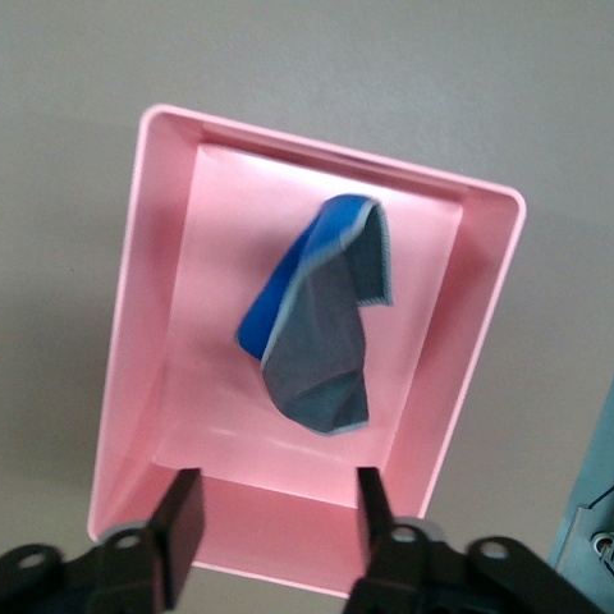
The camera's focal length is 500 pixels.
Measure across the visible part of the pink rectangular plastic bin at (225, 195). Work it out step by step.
Physical size ≈ 24.1 cm
Edge pixels: (114, 319), (461, 401)
Size in the image = √((461 − 114)² + (401 − 319)²) = 357 px
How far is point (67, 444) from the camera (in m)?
0.464
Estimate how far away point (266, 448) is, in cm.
45.7
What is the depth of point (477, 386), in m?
0.439
